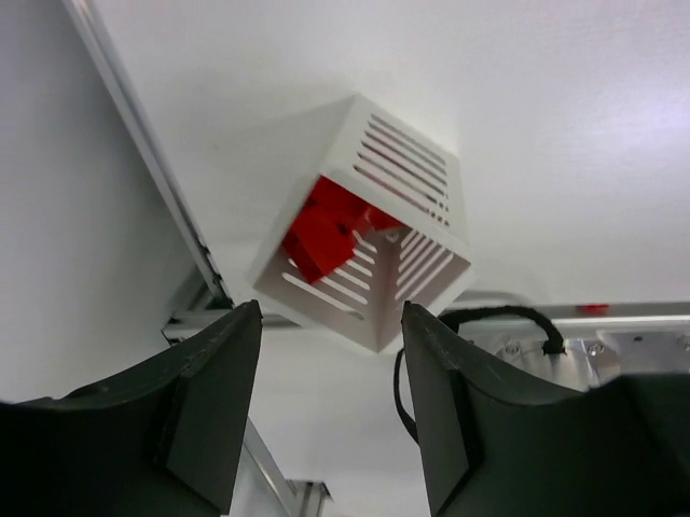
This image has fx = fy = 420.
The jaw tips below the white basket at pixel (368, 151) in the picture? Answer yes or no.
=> yes
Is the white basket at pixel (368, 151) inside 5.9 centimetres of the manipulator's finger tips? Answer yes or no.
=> no
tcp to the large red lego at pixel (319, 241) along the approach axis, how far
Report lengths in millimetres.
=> approximately 57 millimetres
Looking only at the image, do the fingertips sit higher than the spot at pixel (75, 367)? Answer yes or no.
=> yes
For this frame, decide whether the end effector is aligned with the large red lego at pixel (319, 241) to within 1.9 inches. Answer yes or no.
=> yes
